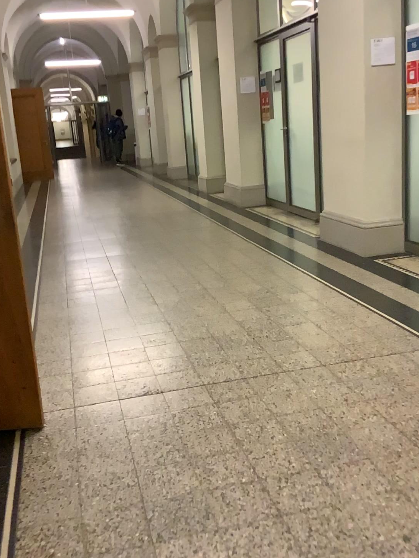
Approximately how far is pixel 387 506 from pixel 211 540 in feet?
1.84

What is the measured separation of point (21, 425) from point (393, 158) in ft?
12.1

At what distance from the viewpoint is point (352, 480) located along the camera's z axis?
82.5 inches

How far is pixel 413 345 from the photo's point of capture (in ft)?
10.5

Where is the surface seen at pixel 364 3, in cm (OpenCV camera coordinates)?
(122, -218, 474)

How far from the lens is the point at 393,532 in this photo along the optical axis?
72.2 inches

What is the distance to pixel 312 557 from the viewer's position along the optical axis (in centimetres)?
175

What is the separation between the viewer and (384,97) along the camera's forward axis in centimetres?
489

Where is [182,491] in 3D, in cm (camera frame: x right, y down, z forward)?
(-9, 71, 208)

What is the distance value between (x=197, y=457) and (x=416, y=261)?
119 inches

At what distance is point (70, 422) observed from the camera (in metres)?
2.60

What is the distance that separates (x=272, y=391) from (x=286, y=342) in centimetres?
63

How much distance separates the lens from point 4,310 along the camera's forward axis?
2.43m

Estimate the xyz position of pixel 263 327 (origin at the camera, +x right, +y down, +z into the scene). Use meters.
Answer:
(0.32, 0.29, 3.63)

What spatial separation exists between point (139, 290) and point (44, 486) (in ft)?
7.90

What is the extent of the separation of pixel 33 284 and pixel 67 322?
0.97 m

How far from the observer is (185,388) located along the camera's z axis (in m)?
2.88

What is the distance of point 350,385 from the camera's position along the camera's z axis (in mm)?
2792
